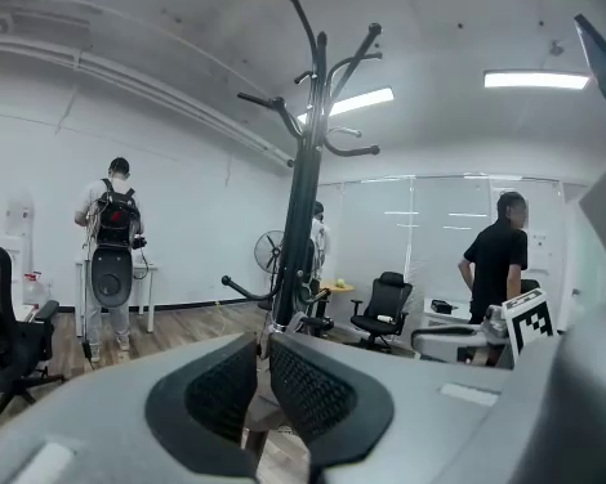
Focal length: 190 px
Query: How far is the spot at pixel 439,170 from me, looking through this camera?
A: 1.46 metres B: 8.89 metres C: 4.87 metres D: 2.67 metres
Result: D
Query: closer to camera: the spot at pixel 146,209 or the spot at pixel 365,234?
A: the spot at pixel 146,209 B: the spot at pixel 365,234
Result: A
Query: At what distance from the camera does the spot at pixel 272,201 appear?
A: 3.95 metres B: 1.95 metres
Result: A
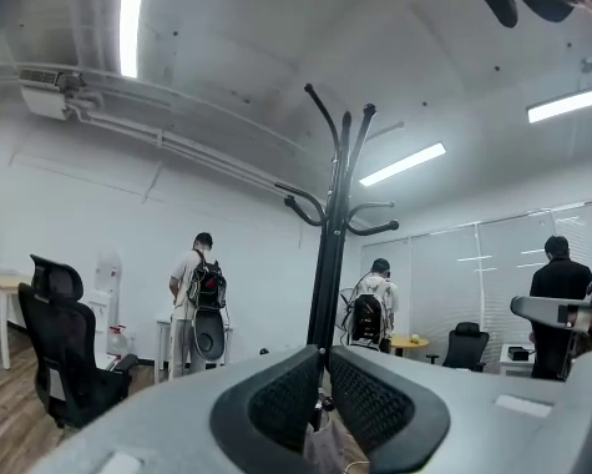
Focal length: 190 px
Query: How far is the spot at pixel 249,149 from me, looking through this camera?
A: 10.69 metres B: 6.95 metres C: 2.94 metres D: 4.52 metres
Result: C
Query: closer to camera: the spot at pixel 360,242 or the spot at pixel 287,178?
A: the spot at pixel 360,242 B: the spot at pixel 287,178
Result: B
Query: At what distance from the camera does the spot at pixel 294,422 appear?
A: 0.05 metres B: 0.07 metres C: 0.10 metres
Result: B
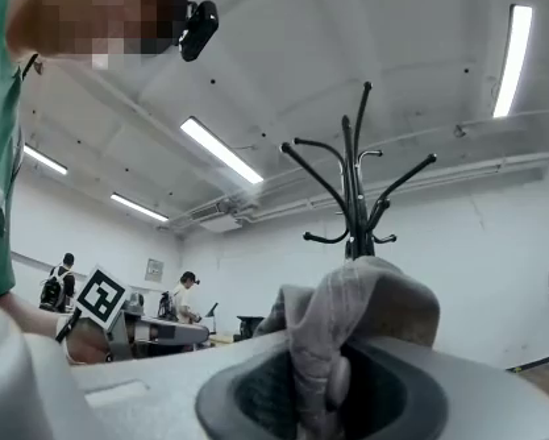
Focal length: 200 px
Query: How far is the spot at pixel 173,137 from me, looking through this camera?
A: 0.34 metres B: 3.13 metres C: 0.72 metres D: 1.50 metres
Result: B
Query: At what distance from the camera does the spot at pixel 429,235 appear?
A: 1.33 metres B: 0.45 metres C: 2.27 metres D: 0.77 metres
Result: C
